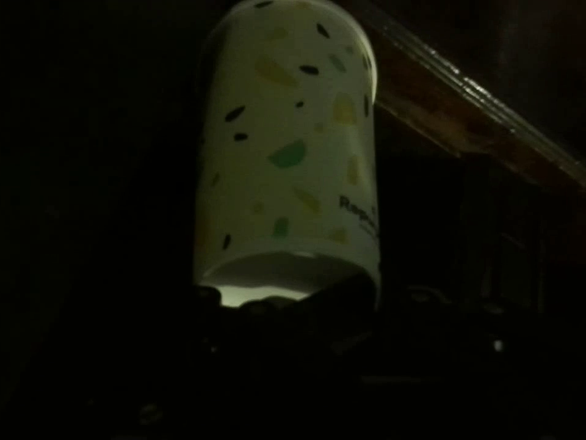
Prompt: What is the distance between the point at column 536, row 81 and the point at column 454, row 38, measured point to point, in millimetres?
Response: Approximately 43 millimeters

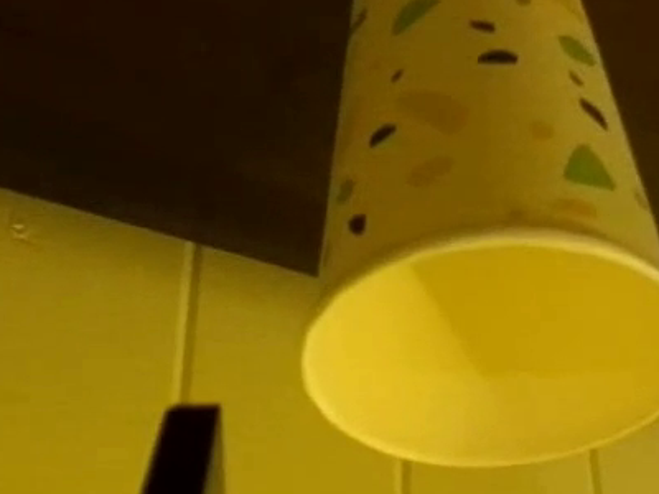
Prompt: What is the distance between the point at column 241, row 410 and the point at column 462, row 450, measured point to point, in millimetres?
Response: Approximately 123 millimeters

